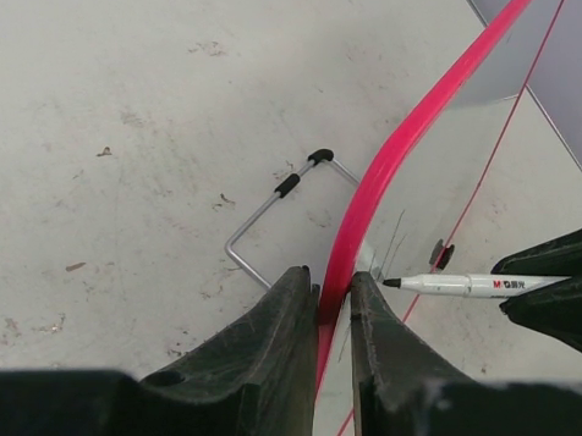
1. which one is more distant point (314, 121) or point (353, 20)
point (353, 20)
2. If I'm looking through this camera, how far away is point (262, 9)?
22.0 in
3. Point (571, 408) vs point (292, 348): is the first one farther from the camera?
no
